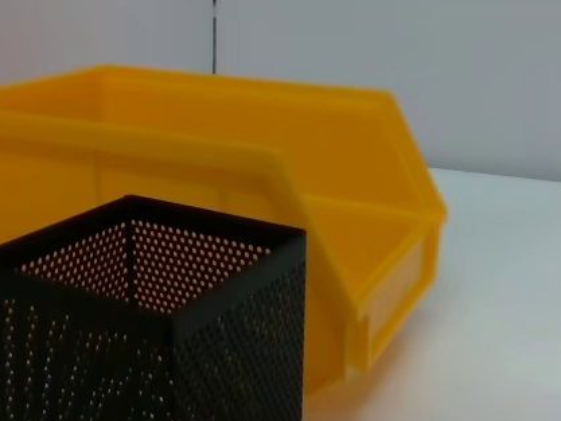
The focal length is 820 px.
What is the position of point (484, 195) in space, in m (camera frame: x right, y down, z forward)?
(0.163, -0.012, 0.661)

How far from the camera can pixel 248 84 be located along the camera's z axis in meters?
0.444

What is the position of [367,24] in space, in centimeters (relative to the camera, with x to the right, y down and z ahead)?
(7.8, -16.6, 73.8)

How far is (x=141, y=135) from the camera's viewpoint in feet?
1.075

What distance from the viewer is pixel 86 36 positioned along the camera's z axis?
60.5 cm

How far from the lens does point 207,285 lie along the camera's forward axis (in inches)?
10.83

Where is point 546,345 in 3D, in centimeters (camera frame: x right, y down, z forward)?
(13.4, 6.8, 42.0)

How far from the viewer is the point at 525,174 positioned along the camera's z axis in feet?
2.400

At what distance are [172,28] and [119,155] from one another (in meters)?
0.405

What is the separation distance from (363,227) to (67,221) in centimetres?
20.5

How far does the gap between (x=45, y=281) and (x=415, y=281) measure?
8.89 inches

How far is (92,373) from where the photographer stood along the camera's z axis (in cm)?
21.2

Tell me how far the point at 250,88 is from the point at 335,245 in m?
0.097

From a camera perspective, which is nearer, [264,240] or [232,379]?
[232,379]

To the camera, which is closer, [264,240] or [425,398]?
[264,240]

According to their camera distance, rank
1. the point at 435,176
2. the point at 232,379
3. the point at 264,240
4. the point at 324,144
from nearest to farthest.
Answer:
the point at 232,379 → the point at 264,240 → the point at 324,144 → the point at 435,176

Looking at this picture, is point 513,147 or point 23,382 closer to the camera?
point 23,382

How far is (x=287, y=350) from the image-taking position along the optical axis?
0.818 ft

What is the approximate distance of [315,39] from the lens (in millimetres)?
757

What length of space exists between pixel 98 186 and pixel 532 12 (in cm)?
47.3

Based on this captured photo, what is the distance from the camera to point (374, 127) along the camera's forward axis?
16.46 inches

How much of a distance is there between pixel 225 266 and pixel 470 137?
513 mm

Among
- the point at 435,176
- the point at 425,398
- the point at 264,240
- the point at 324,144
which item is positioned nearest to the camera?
the point at 264,240
